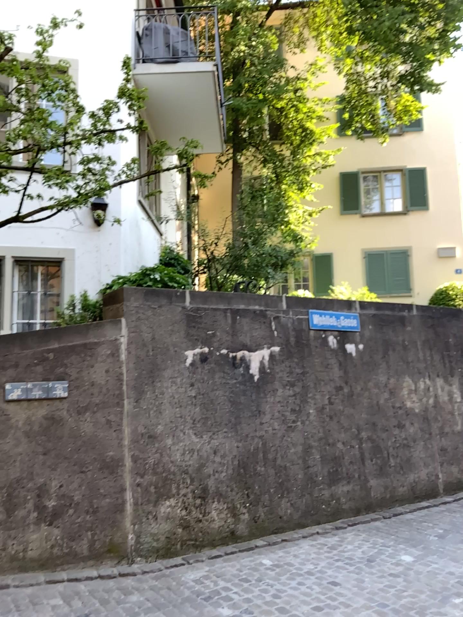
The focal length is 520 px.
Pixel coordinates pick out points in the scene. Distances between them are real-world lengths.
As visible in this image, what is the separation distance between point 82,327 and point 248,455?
190 centimetres

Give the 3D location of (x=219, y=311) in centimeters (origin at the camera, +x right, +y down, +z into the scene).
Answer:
(-12, 4, 480)

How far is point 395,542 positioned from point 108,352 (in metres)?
2.96

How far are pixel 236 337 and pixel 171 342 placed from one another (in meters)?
0.71

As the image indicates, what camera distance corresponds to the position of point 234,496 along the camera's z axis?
4496 millimetres

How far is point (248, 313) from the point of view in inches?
195

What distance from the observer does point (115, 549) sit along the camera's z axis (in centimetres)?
380

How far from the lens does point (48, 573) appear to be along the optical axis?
11.5ft

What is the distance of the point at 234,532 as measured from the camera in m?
4.43

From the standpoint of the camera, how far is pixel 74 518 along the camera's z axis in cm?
370

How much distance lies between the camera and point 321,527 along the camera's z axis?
480 centimetres

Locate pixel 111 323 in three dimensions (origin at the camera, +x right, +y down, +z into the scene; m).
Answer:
(-0.97, 0.13, 4.14)

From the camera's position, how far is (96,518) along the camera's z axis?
12.3ft

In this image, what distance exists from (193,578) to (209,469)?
0.95m

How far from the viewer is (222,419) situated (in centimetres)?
459

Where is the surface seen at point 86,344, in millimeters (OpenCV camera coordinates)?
(-1125, 293, 3992)
